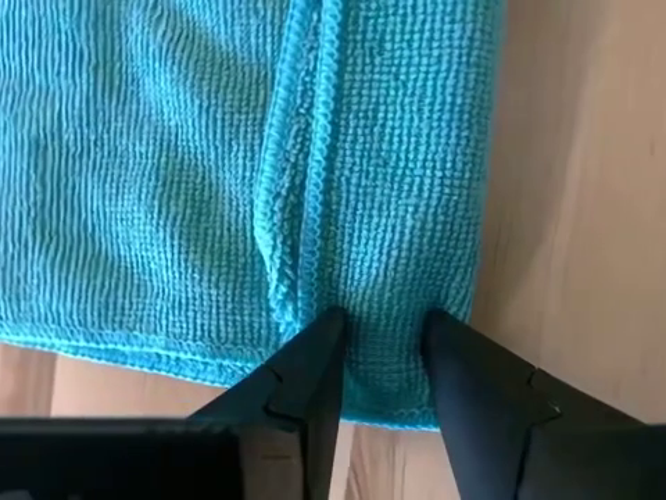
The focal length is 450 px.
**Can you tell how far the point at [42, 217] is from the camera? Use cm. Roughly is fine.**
Around 12 cm

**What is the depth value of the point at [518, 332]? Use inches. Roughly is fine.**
Around 4 in

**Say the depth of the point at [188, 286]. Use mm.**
Around 112 mm

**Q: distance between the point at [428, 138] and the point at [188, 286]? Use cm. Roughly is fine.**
Around 7 cm

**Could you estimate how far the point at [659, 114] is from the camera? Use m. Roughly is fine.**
Around 0.09 m

